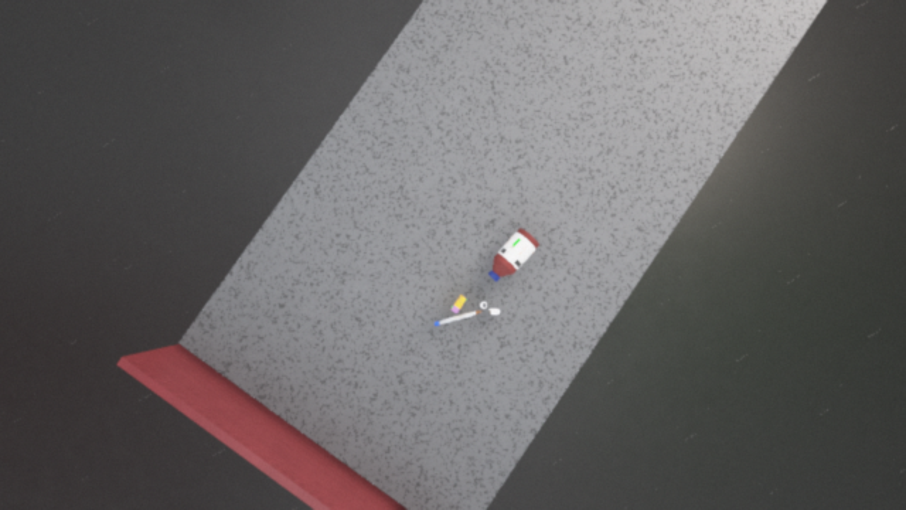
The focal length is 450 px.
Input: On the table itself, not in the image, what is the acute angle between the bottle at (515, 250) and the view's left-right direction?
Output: 48°
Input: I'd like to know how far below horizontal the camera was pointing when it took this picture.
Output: 87°
